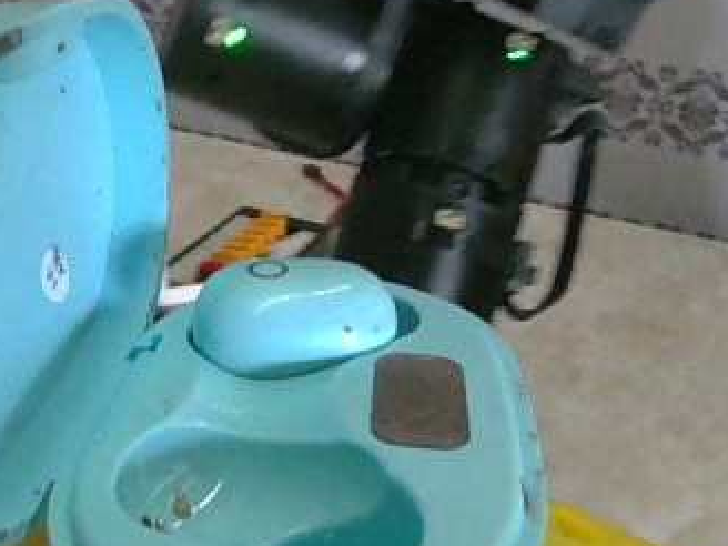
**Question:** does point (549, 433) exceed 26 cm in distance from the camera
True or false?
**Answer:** True

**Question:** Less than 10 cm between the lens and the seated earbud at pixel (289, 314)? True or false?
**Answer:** True

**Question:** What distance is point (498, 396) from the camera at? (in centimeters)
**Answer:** 8.2

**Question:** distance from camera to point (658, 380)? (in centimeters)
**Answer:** 48.8

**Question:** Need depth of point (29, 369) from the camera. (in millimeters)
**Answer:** 79

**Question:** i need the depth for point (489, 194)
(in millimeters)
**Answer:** 266

